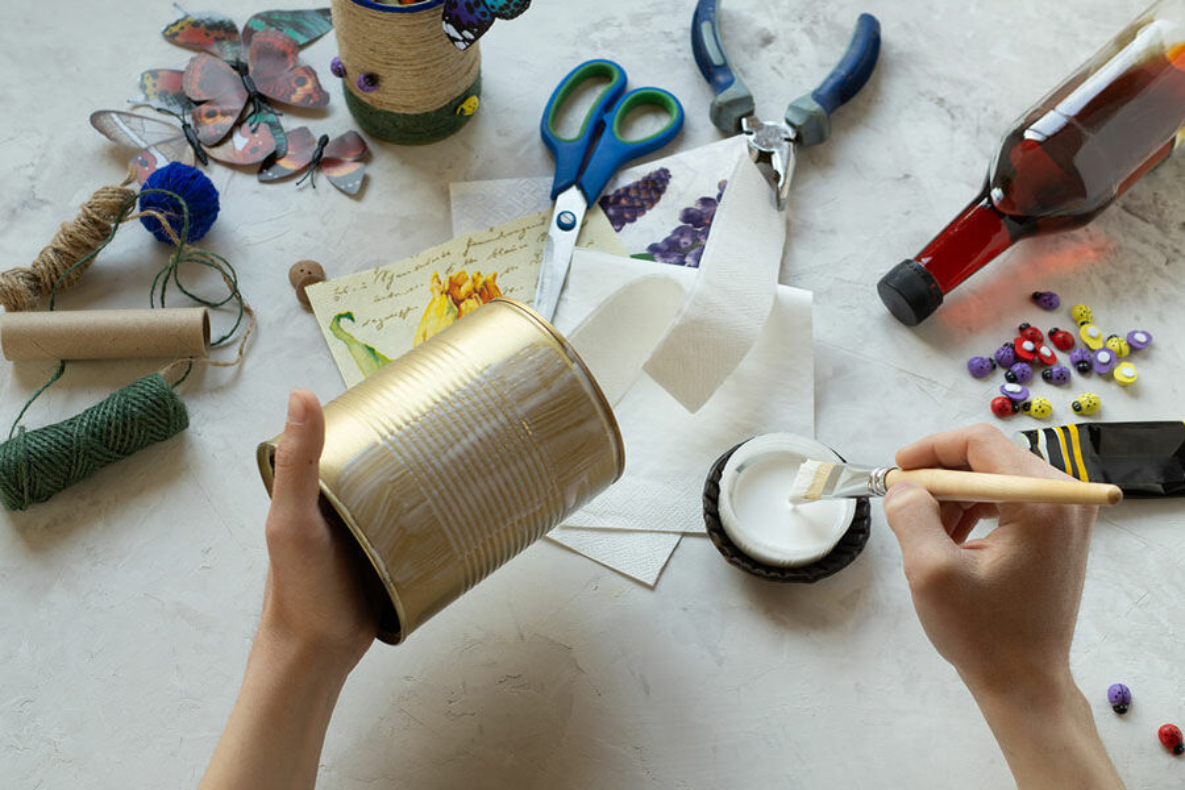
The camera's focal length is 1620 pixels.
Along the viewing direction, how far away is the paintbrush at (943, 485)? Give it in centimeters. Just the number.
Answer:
65.4
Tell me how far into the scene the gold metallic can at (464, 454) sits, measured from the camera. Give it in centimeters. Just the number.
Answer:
67.2
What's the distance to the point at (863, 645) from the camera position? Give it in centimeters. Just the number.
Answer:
76.1
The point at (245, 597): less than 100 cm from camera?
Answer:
Yes.
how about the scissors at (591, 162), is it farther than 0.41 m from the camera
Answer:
Yes.
